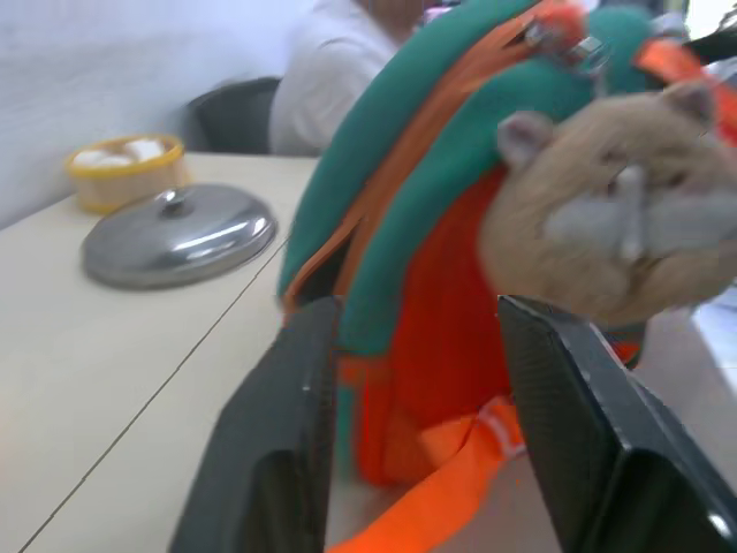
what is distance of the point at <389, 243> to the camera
About 17.0 cm.
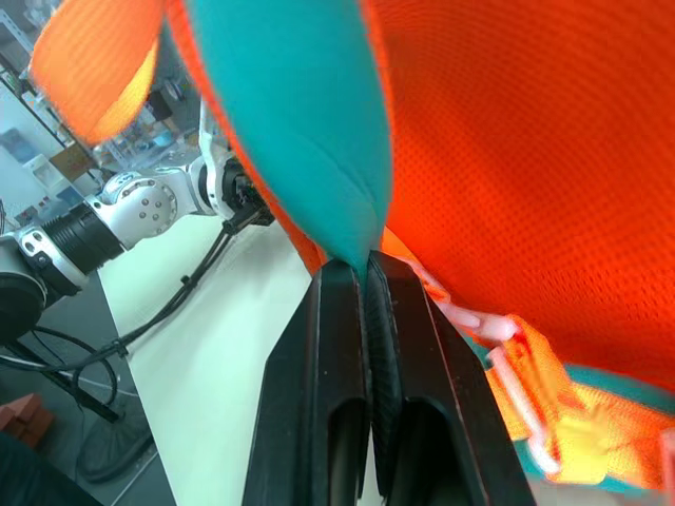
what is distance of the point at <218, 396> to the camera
About 28.4 cm.
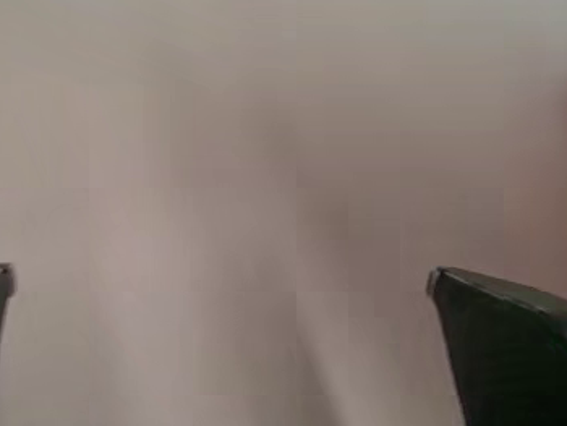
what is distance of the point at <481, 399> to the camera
About 8.7 cm.
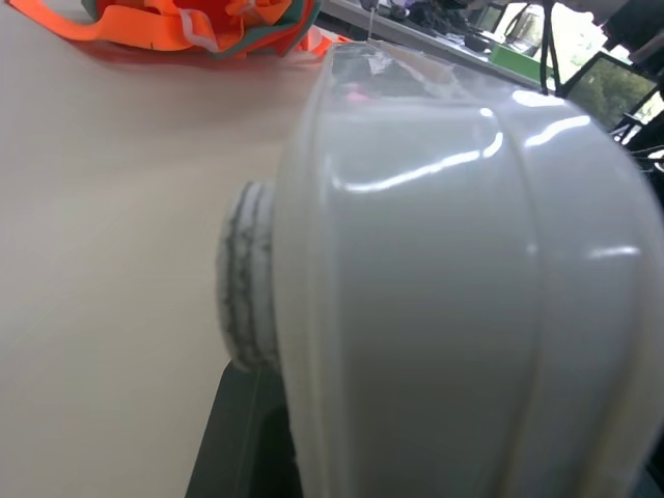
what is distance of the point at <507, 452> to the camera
About 5.7 cm.
